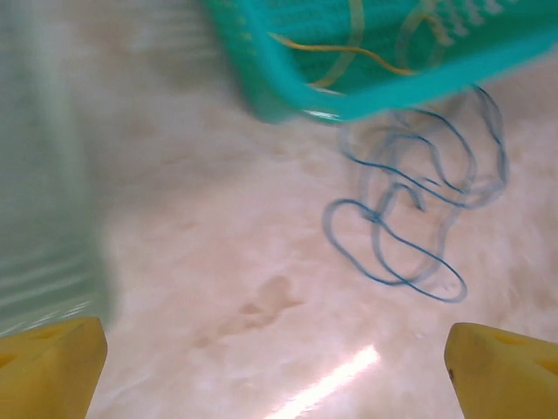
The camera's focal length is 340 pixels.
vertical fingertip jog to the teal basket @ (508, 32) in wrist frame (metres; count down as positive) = -0.08
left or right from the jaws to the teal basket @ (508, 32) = right
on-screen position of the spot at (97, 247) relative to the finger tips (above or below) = above
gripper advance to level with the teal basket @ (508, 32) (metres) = 0.23
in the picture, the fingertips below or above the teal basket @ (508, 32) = below
